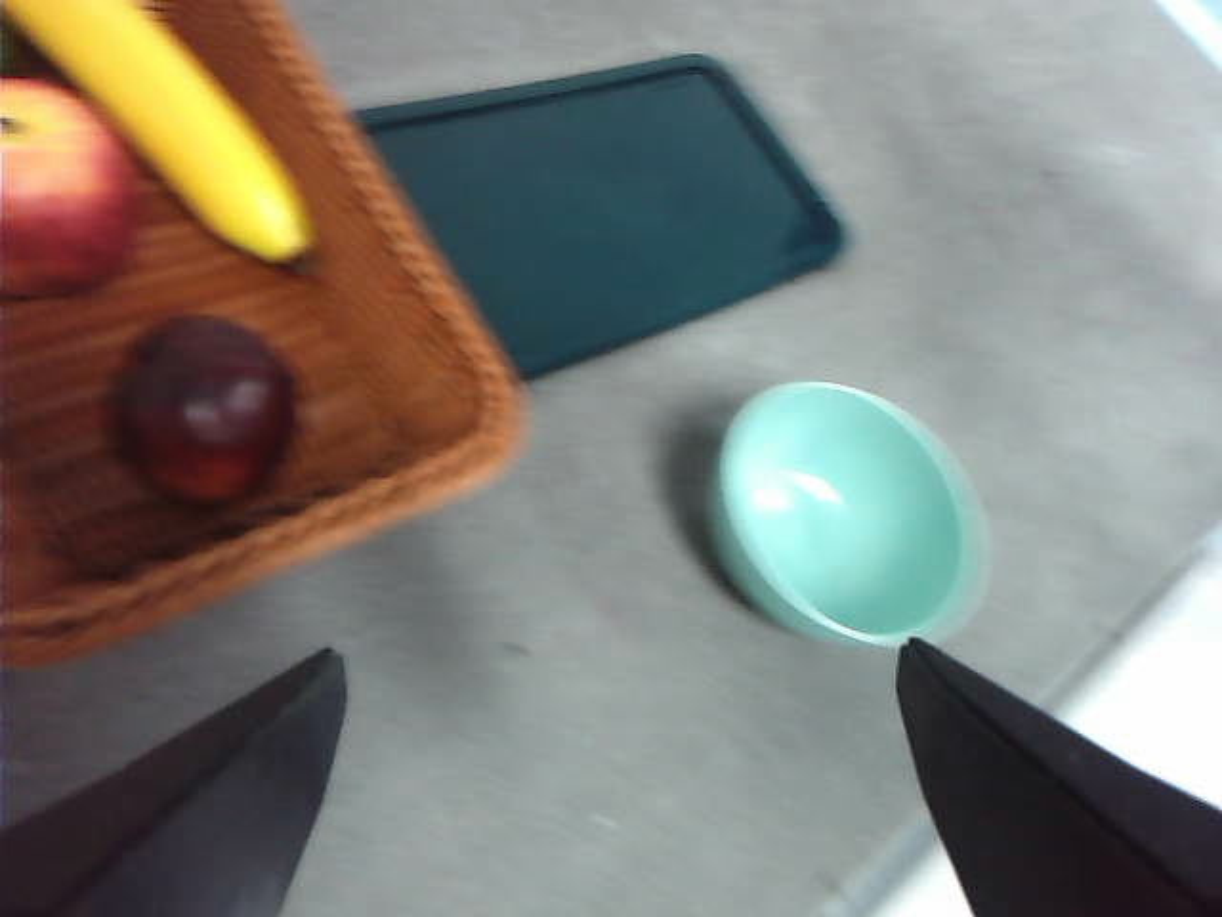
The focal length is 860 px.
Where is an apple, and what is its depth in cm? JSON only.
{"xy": [56, 186], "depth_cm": 29.2}
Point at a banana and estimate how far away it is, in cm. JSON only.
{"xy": [161, 115], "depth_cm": 33.8}
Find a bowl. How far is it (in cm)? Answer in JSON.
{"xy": [856, 512], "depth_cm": 43.6}
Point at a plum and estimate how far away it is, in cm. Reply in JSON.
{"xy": [209, 407], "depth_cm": 28.6}
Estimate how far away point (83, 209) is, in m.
0.300
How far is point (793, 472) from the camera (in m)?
0.441
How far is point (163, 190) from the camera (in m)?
0.373
